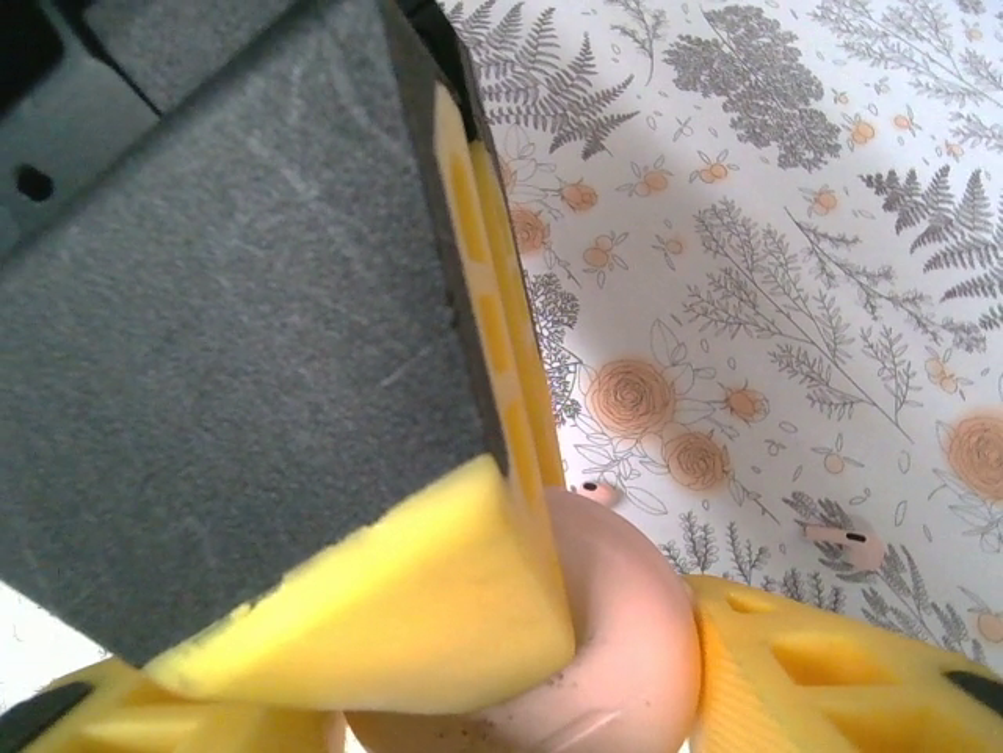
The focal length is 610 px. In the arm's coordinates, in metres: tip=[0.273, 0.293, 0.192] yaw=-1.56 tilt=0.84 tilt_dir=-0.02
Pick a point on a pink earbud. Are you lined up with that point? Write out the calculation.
Pink earbud: pixel (865, 549)
Spot straight below the gripper: (513, 609)
Offset right in the picture ≈ 0.164 m
Offset up in the picture ≈ 0.028 m
Picture right, in the arm's axes = (cos(yaw), sin(yaw)) = (cos(-1.56), sin(-1.56)) = (0.011, -1.000)
Picture up, in the arm's axes = (-sin(yaw), cos(yaw)) = (1.000, 0.011)
Move = offset right × picture right + offset up × picture up = 0.164 × (0.011, -1.000) + 0.028 × (1.000, 0.011) = (0.030, -0.164) m
Goal = tip + move = (0.273, 0.293) + (0.030, -0.164) = (0.303, 0.129) m
Length of the move = √(0.030² + (-0.164)²) = 0.167 m
Lined up (within 0.02 m)? 0.167 ≥ 0.02, so no
